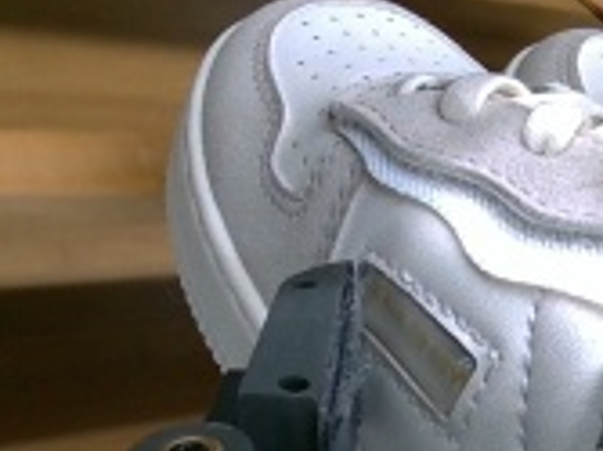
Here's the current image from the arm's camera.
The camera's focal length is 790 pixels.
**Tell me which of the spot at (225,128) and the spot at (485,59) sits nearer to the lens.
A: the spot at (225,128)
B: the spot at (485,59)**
A: the spot at (225,128)

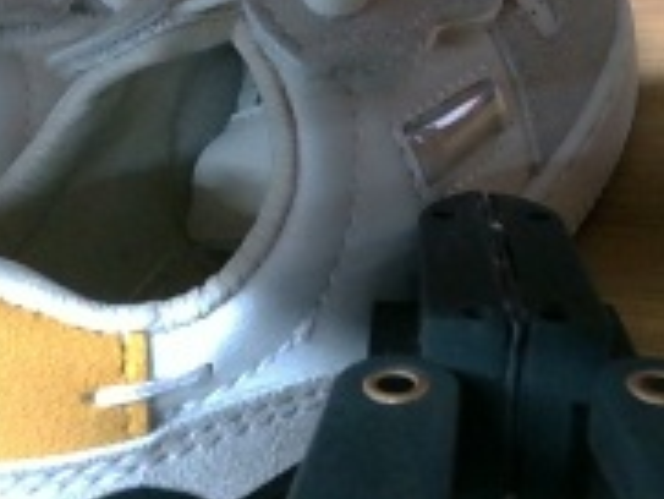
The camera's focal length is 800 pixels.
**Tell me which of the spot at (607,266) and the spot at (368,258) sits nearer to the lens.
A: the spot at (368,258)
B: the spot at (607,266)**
A: the spot at (368,258)

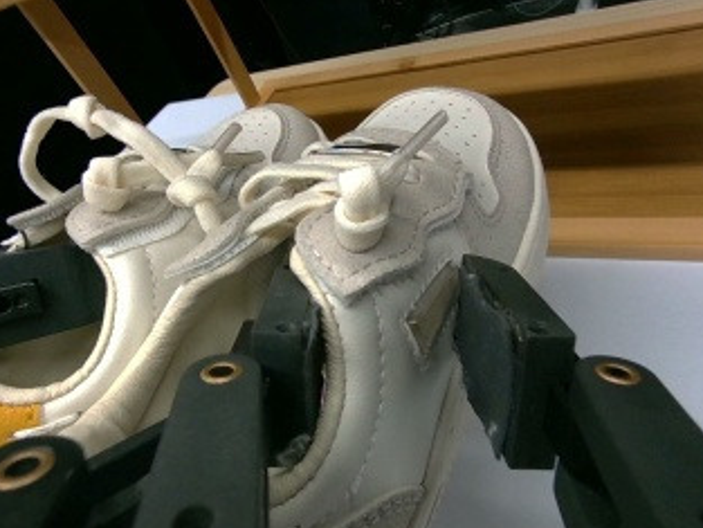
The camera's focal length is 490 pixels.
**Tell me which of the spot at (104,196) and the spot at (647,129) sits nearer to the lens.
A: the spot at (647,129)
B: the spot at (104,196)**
B: the spot at (104,196)

